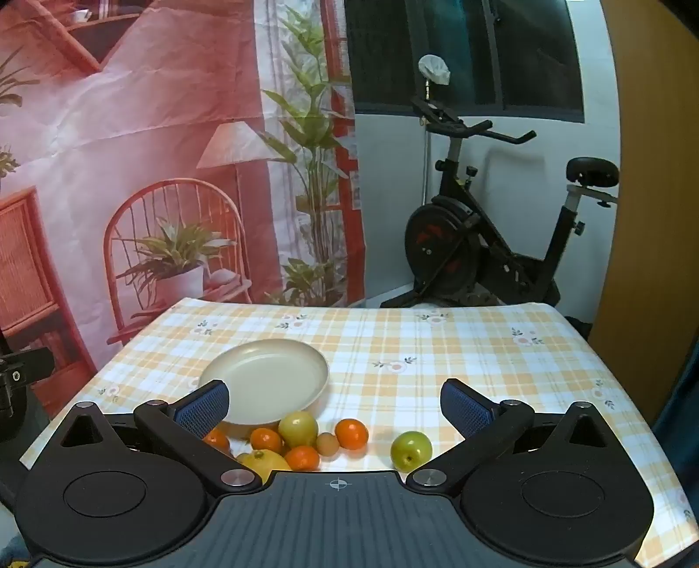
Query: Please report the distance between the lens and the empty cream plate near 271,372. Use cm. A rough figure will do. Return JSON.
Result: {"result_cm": 49}
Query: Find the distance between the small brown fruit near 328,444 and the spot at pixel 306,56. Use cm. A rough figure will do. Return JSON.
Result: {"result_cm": 108}
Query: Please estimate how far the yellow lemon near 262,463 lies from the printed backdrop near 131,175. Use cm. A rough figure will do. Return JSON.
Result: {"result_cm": 72}
